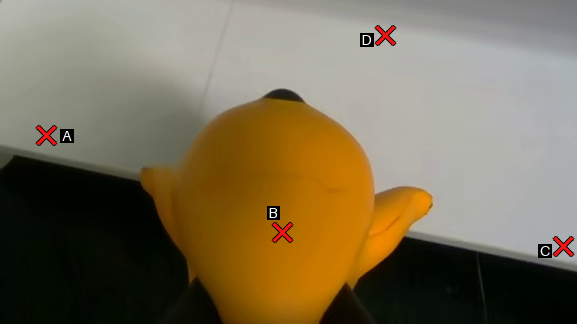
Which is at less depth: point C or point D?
Point C
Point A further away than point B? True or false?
True
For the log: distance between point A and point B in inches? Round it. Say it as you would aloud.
Eight inches
